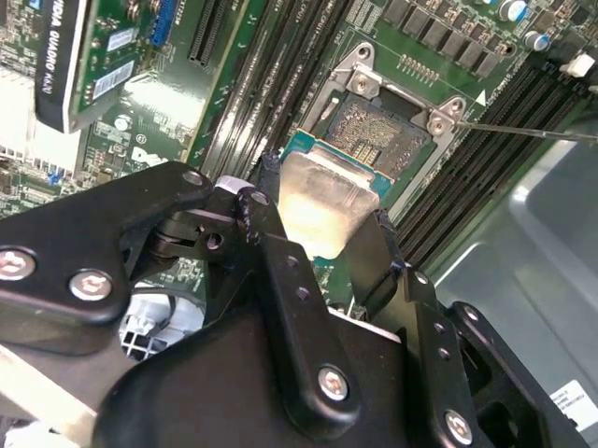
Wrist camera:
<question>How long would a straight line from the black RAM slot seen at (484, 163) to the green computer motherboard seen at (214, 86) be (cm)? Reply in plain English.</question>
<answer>~15.1 centimetres</answer>
